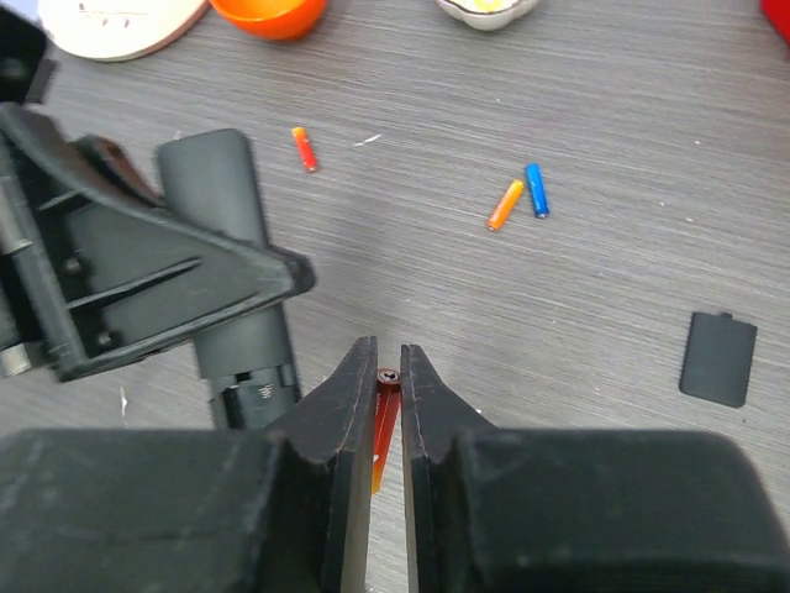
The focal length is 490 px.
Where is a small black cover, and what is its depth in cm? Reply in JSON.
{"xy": [720, 349], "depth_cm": 31.3}
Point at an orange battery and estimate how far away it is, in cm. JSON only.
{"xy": [514, 192], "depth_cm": 36.3}
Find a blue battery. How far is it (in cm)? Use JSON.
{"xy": [533, 172], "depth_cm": 36.6}
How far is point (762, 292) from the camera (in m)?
0.322
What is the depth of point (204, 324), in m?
0.178
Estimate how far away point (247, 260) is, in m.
0.179
